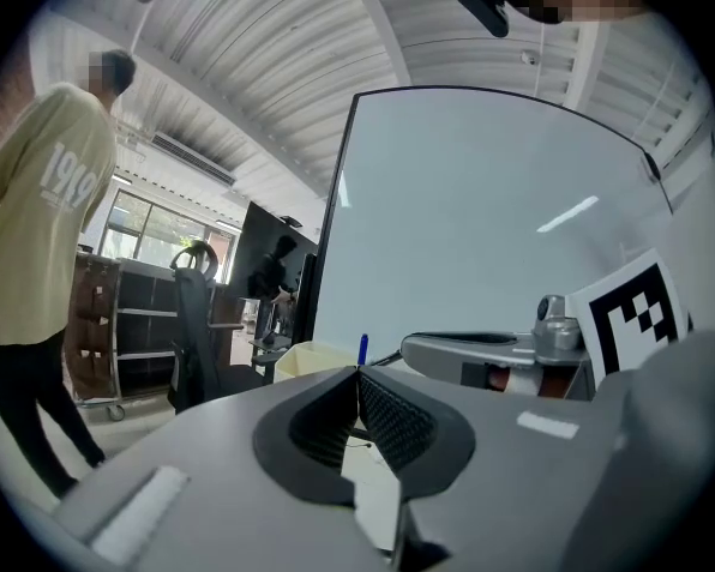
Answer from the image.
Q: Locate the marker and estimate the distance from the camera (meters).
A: x=362, y=348, 0.24 m
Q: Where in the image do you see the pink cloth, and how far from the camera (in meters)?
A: This image doesn't seem to have a pink cloth in it.
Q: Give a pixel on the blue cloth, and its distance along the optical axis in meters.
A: I can't tell, because I don't see any blue cloth.
